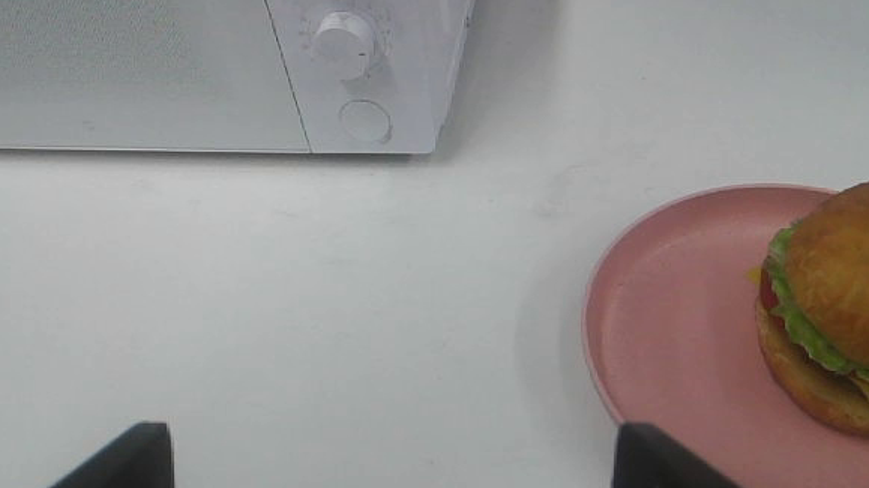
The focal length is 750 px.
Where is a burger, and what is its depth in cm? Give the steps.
Pixel: (817, 296)
Edge pixels: (815, 209), (815, 418)
Size in pixels = 418 − 209 = 209 px
Actual size ≈ 9.9 cm
Distance from the camera = focal length × actual size ÷ size in pixels = 750 × 9.9 ÷ 209 = 35.5 cm
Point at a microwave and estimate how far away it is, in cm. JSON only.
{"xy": [102, 48], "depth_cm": 51.4}
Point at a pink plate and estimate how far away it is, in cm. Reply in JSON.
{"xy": [673, 353], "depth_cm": 40.1}
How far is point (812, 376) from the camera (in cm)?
35.0
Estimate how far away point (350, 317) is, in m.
0.466
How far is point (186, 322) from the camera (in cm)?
48.3
